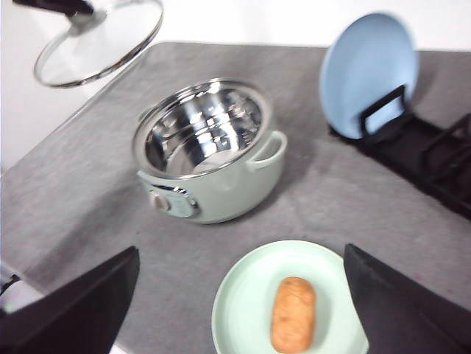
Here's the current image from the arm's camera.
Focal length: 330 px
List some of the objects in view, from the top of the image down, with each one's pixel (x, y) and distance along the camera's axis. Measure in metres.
blue plate: [376, 54]; 0.572 m
black dish rack: [436, 160]; 0.527 m
light green plate: [244, 300]; 0.463 m
brown bread roll: [293, 324]; 0.392 m

